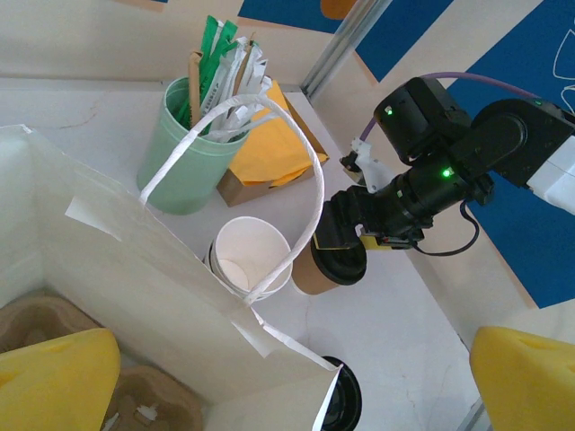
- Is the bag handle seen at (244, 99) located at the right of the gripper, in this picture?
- Nope.
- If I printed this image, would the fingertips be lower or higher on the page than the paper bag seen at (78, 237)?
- Lower.
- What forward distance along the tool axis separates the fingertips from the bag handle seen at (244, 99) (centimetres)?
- 12.0 centimetres.
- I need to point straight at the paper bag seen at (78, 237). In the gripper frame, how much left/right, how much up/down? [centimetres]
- Left: 14.6 centimetres / down: 4.6 centimetres.
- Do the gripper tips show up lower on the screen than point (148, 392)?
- Nope.
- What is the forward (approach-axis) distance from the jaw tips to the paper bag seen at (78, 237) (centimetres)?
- 13.9 centimetres.
